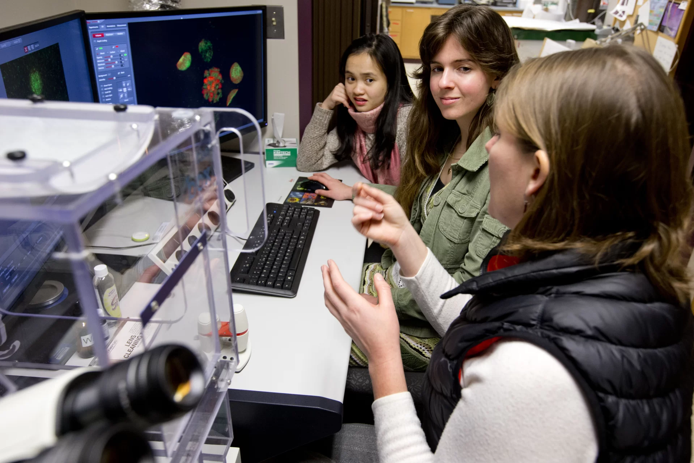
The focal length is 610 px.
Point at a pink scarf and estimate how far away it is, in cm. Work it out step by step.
Position in the image: (362, 151)
Edge pixels: (351, 108), (386, 184)
Span in pixels = √((386 - 351)² + (184 - 108)²) = 84 px
Physical span ≈ 31.9 cm
Distance = focal length × physical span / span in pixels = 610 × 31.9 / 84 = 231.7 cm
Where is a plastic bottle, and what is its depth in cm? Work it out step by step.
Position in the image: (107, 292)
Edge pixels: (98, 265), (116, 323)
Span in pixels = √((116 - 98)² + (323 - 265)²) = 61 px
Physical span ≈ 13.4 cm
Distance = focal length × physical span / span in pixels = 610 × 13.4 / 61 = 134.0 cm
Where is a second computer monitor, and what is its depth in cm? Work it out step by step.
Position in the image: (182, 58)
Edge pixels: (91, 50), (264, 67)
Span in pixels = √((264 - 91)² + (67 - 50)²) = 174 px
Physical span ≈ 55.3 cm
Distance = focal length × physical span / span in pixels = 610 × 55.3 / 174 = 193.9 cm
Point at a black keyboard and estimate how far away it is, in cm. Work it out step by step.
Position in the image: (276, 252)
Edge pixels: (252, 292), (303, 206)
Span in pixels = √((303 - 252)² + (292 - 206)²) = 100 px
Physical span ≈ 27.7 cm
Distance = focal length × physical span / span in pixels = 610 × 27.7 / 100 = 169.0 cm
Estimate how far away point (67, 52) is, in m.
1.574
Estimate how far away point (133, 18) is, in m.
1.748
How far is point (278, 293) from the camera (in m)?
1.566
